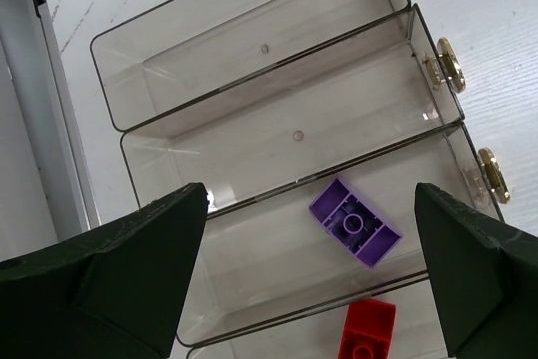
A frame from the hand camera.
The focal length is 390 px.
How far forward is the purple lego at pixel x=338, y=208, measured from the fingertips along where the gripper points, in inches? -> 2.2 in.
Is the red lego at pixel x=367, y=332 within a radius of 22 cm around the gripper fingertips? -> Yep.
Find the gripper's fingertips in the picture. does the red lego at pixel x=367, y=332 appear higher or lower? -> Lower.
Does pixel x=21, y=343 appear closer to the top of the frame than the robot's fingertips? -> Nope.
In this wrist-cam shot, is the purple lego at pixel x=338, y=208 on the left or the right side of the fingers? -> Right.
